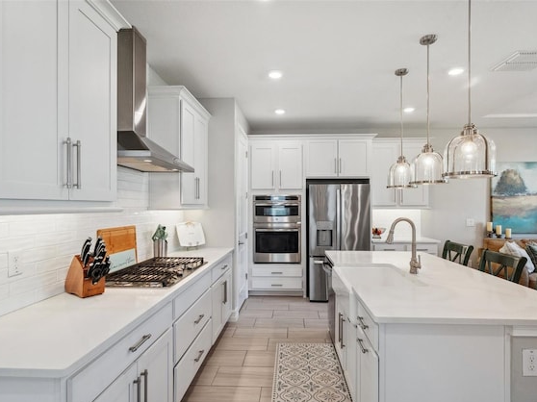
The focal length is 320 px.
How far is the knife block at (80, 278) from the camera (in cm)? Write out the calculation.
Edges: (78, 255), (78, 297)
True size ≈ 23.0 cm
Apparent size = 297 - 255 = 42 px
Distance = focal length × true size / apparent size = 320 × 23.0 / 42 = 175.2 cm
